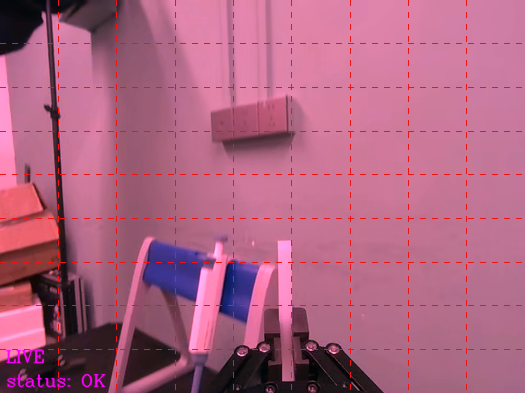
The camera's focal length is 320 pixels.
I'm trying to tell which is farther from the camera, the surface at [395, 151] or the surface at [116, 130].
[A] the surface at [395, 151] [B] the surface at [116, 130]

[B] the surface at [116, 130]

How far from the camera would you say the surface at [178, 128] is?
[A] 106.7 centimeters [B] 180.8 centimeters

[A] 106.7 centimeters

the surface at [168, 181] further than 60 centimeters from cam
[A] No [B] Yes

[B] Yes

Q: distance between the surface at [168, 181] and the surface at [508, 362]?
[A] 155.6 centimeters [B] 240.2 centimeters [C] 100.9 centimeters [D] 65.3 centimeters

[C] 100.9 centimeters

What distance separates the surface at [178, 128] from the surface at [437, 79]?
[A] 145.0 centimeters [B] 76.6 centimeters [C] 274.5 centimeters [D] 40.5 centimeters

[B] 76.6 centimeters

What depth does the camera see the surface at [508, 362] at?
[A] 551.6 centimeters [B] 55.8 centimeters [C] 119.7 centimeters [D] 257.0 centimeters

[B] 55.8 centimeters

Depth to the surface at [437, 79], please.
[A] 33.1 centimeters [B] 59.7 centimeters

[B] 59.7 centimeters

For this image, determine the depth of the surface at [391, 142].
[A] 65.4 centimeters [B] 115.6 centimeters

[A] 65.4 centimeters

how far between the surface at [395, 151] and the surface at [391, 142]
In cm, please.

1.8 centimeters

